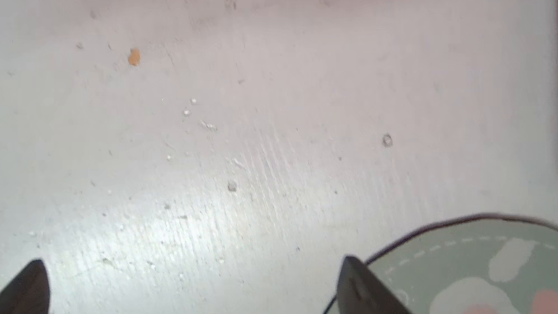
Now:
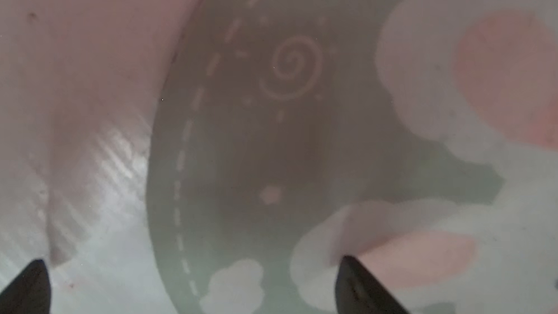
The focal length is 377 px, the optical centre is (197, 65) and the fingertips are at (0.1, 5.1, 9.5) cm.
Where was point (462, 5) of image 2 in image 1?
[467, 298]
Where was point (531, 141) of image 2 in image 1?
out of view
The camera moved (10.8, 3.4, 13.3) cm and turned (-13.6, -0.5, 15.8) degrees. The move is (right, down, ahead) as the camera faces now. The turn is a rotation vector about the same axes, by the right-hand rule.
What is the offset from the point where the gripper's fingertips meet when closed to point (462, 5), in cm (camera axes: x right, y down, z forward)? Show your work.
In image 1: (467, 298)
Lens distortion: small, but non-square pixels can throw off triangulation
Depth ~ 7.9 cm
Right of the camera = (x - centre x) * depth / focal length = (462 - 197) * 7.9 / 377 = 5.6 cm
Down from the camera = (y - centre y) * depth / focal length = (5 - 65) * 7.9 / 377 = -1.3 cm
From the fingertips = (right, down, depth) - fingertips = (5.6, -1.3, 7.9) - (0.1, 5.1, 9.5) = (5.5, -6.4, -1.6) cm
Between the fingers? no
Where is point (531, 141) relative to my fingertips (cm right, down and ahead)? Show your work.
In image 1: out of view, so can't triangulate
Depth ~ 9.2 cm
Right of the camera ~ 8.2 cm
Down from the camera ~ 1.7 cm
From the fingertips = (right, down, depth) - fingertips = (8.2, 1.7, 9.2) - (0.1, 5.1, 9.5) = (8.1, -3.4, -0.3) cm
Between the fingers? no
